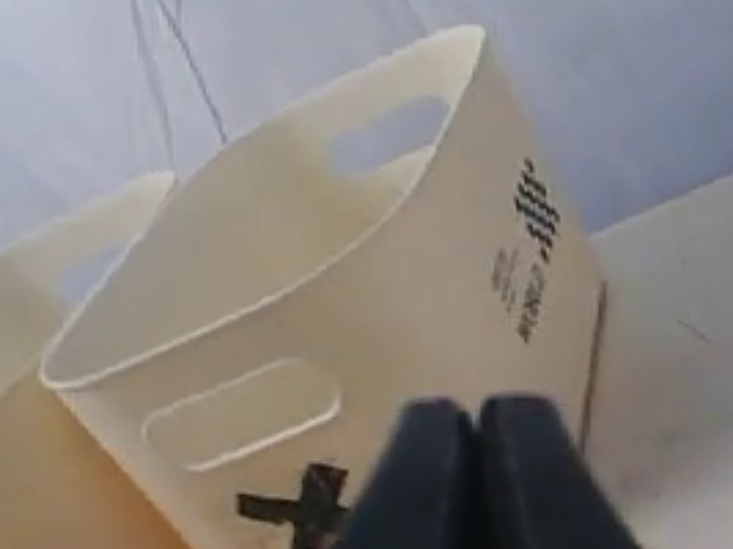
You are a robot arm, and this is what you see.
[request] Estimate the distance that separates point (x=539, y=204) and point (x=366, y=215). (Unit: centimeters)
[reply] 13.6
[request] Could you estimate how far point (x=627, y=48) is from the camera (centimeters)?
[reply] 80.7
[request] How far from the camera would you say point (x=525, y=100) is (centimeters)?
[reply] 84.2
